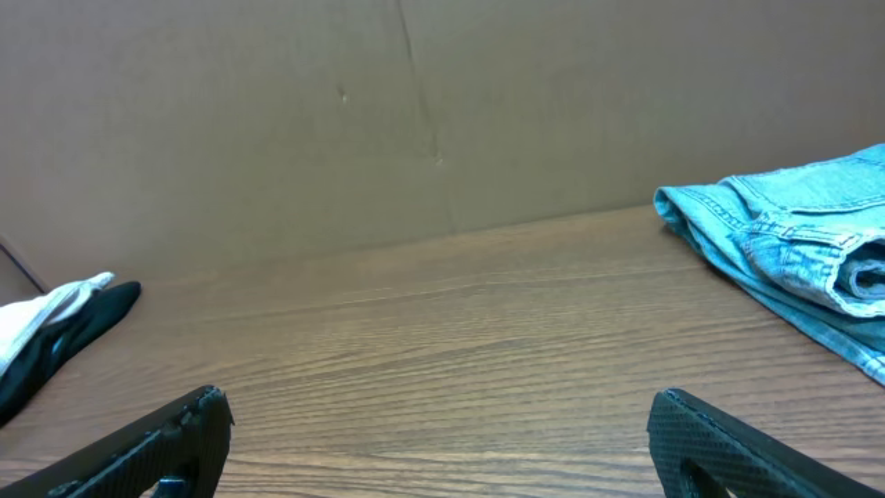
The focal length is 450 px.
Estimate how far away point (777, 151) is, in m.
0.539
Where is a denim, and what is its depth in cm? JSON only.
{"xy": [784, 226], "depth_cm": 33.6}
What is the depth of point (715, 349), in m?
0.337
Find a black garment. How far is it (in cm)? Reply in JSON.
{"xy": [62, 338], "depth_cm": 60.4}
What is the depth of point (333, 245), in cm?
69.5
